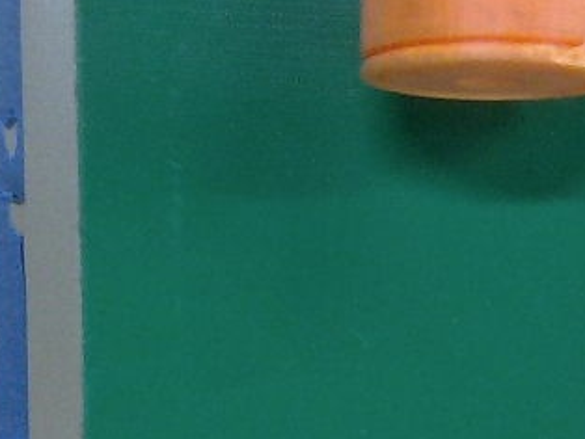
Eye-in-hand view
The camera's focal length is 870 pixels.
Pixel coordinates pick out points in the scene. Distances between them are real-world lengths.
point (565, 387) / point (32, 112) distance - 6.4 in
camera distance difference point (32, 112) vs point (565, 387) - 3.0 in
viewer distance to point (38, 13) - 9.8 in
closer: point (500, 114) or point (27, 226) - point (500, 114)
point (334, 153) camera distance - 6.9 in
